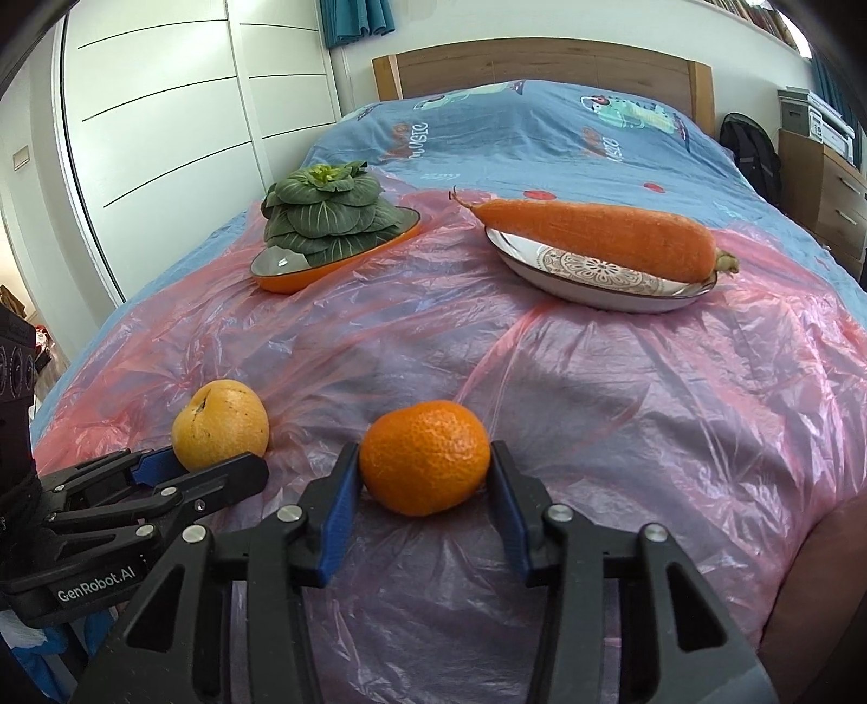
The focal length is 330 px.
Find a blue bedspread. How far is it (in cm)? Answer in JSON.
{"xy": [543, 140], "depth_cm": 64.7}
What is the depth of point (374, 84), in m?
1.221
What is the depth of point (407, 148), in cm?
78.5
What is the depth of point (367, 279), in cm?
21.2
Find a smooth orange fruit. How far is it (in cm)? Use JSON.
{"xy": [426, 455], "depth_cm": 9.6}
